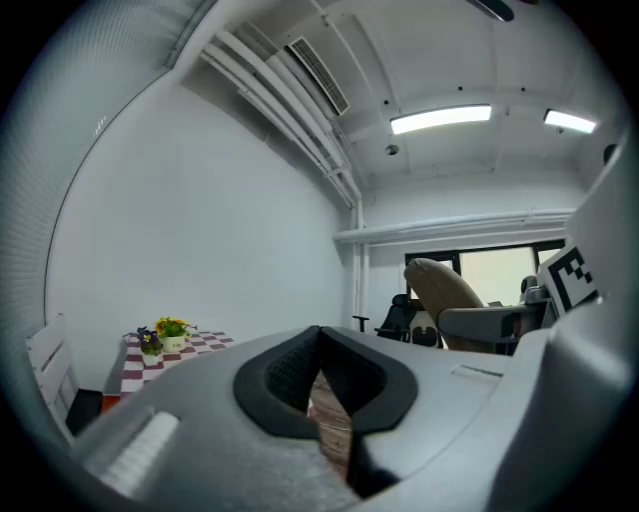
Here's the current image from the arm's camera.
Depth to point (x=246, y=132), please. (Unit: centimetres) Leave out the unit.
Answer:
114.4
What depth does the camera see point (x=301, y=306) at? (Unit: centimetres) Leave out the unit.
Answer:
172.3
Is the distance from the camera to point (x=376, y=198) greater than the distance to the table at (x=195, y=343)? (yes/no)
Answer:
yes
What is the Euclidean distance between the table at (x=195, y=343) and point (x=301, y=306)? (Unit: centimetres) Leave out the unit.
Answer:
120.6
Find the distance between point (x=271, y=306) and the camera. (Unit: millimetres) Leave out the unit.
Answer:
1354
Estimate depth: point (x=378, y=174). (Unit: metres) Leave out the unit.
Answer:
2.546
